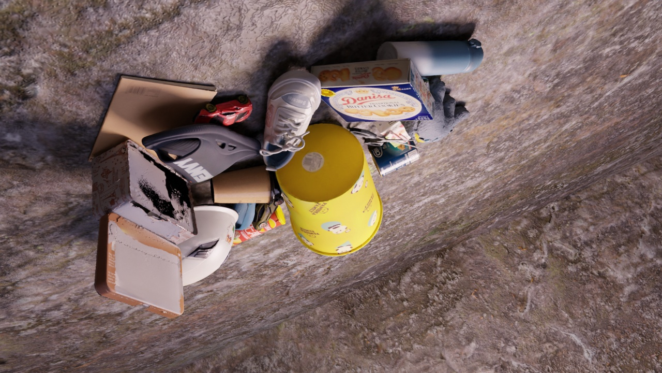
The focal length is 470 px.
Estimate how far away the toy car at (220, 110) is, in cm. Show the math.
Edges: (194, 121), (252, 105)
Actual span across the line of sight: about 10.3 cm
Apparent span = sqrt((252 - 194)^2 + (121 - 105)^2) = 60 px
Distance from the camera = focal length * actual span / apparent span = 470 * 10.3 / 60 = 80.7 cm
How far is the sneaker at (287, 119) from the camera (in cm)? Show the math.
Edges: (295, 69), (281, 167)
Actual span across the line of sight: about 17.8 cm
Apparent span = sqrt((295 - 281)^2 + (167 - 69)^2) = 99 px
Distance from the camera = focal length * actual span / apparent span = 470 * 17.8 / 99 = 84.5 cm
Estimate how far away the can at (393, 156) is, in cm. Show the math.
Edges: (373, 161), (414, 143)
Actual span across the line of sight: about 11.3 cm
Apparent span = sqrt((414 - 373)^2 + (161 - 143)^2) = 45 px
Distance from the camera = focal length * actual span / apparent span = 470 * 11.3 / 45 = 118.0 cm
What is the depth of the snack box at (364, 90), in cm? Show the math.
Edges: (321, 92), (429, 88)
Actual span across the line of sight: about 19.6 cm
Apparent span = sqrt((429 - 321)^2 + (92 - 88)^2) = 108 px
Distance from the camera = focal length * actual span / apparent span = 470 * 19.6 / 108 = 85.3 cm
